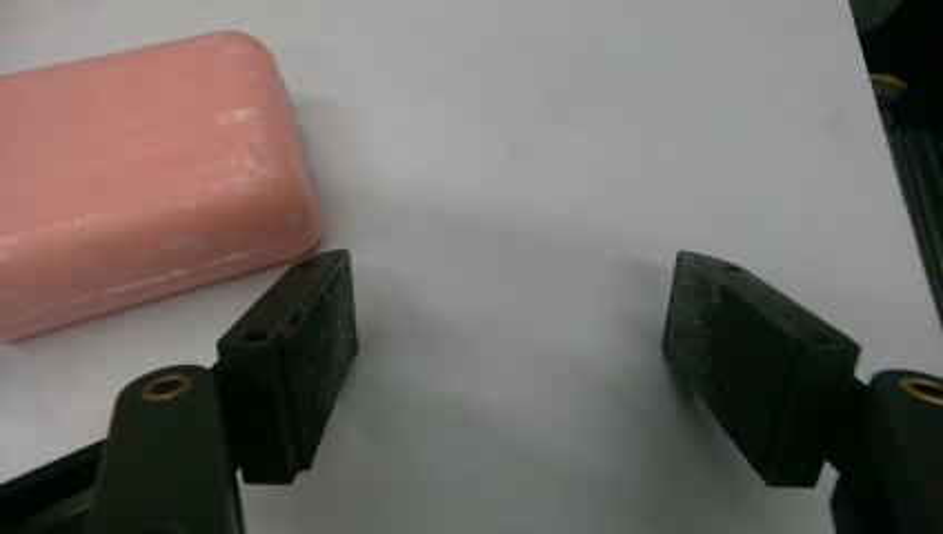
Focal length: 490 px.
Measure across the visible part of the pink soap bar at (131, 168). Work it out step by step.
Actual size ≈ 5.3 cm
Opposite edges: (104, 57), (163, 295)
Apparent size = √((163 − 104)² + (295 − 57)²) = 245 px
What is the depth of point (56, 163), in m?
0.091
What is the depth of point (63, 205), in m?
0.088
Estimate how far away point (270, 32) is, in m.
0.153
